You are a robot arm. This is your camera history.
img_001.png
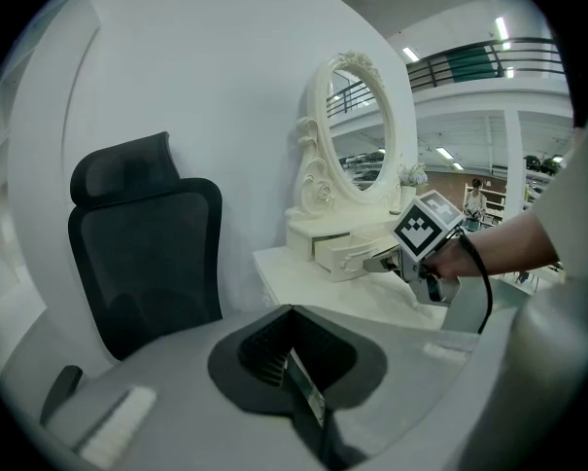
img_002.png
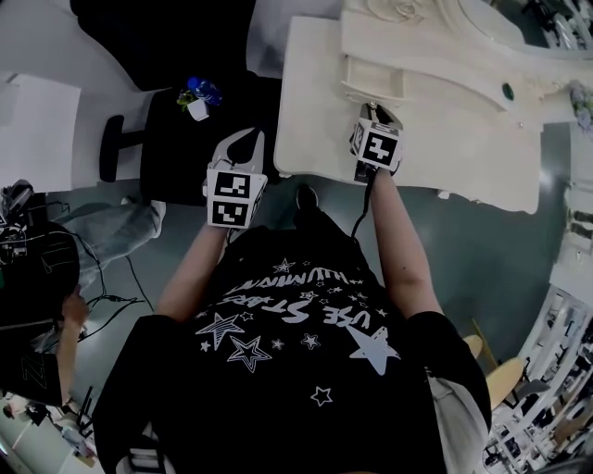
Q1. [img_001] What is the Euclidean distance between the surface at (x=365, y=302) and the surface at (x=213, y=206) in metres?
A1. 0.42 m

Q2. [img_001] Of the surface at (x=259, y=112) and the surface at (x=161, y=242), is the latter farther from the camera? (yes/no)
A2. no

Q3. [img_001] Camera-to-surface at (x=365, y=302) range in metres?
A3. 0.26 m

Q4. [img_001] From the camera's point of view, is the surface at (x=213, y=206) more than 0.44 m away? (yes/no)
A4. no

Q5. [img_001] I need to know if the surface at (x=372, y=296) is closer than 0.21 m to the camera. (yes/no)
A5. no

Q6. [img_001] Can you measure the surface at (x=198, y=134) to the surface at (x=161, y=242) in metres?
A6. 0.34 m

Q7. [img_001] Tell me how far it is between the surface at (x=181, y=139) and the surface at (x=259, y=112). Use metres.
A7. 0.27 m

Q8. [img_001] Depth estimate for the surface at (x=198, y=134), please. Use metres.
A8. 0.35 m

